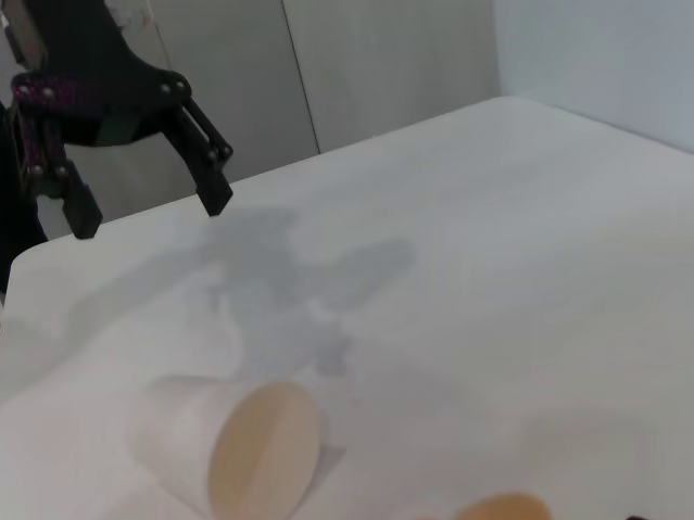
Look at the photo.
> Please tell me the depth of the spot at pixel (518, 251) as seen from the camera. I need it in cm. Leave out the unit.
50.0
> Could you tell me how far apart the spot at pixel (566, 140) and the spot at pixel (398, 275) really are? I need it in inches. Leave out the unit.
10.8
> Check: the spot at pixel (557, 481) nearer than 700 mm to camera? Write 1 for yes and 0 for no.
1
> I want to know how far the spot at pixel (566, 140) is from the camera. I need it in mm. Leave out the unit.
661
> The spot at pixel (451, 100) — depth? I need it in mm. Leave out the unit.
1254
